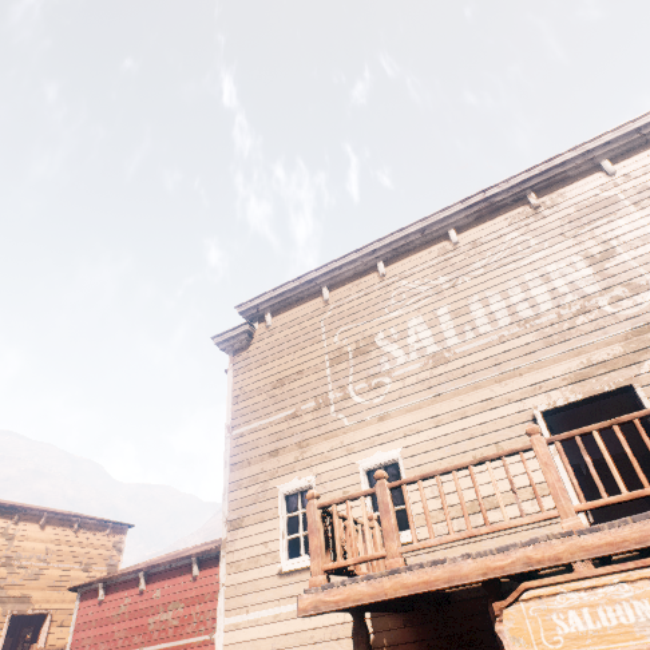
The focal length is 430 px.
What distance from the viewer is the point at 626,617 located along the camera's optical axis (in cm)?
341

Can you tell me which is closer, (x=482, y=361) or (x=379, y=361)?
(x=482, y=361)

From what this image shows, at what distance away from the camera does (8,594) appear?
59.4 feet

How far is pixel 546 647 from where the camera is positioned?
11.7ft

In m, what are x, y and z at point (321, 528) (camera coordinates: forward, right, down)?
(5.39, -0.03, 2.58)

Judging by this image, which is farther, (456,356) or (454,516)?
(456,356)

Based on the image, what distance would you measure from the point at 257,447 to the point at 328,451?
6.56 ft

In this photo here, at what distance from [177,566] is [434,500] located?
9626 mm

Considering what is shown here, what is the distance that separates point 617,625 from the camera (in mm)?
3417

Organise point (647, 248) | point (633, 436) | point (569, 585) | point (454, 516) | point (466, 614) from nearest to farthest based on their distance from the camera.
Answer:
point (569, 585) < point (466, 614) < point (454, 516) < point (647, 248) < point (633, 436)

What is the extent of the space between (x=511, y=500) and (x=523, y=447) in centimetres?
318

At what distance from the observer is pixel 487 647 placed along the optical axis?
20.7ft

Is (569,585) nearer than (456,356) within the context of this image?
Yes

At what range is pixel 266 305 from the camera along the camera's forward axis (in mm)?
12633

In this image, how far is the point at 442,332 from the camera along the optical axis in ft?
31.1

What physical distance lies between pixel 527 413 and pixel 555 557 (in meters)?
4.18

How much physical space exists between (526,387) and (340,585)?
517 centimetres

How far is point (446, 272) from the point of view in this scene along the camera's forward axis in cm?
1023

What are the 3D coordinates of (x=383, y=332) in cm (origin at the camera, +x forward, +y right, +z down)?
(1029, 143, 19)

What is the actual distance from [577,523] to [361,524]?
3350 mm

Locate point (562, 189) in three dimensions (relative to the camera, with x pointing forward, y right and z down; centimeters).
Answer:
(973, 559, -318)

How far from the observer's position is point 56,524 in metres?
20.7

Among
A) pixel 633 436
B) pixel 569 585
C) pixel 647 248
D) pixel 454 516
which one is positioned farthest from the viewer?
pixel 633 436
